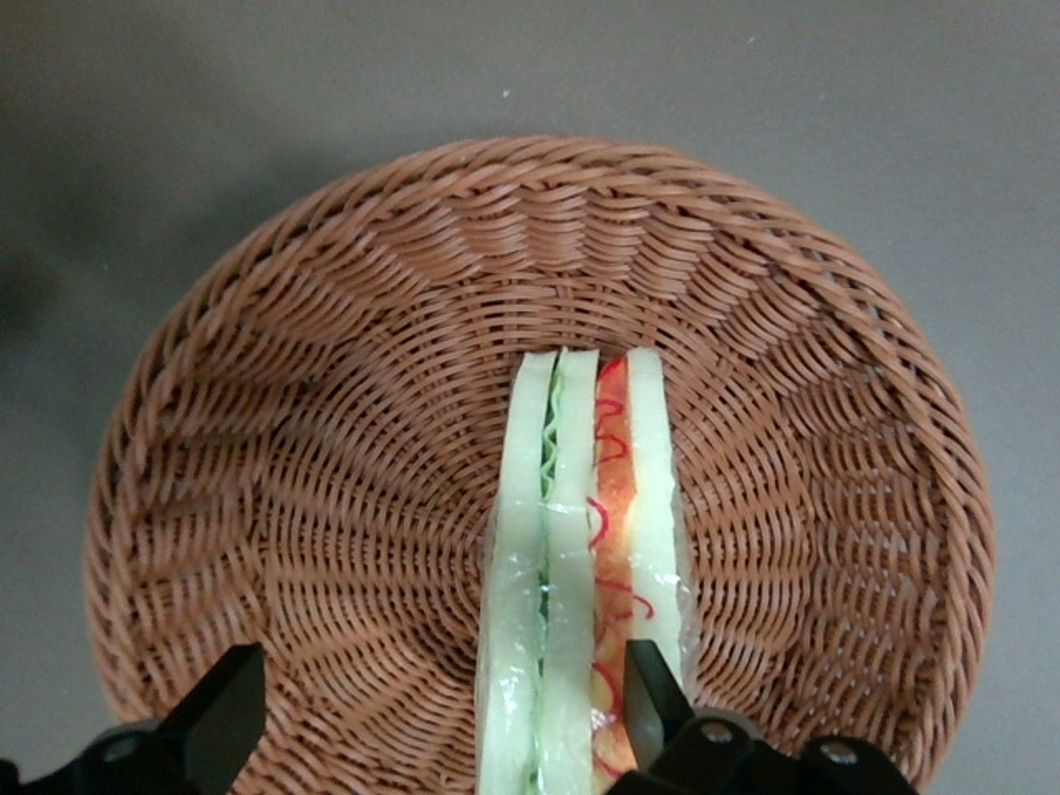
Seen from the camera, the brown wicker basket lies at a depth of 10 in.
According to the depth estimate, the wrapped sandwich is 7 in from the camera.
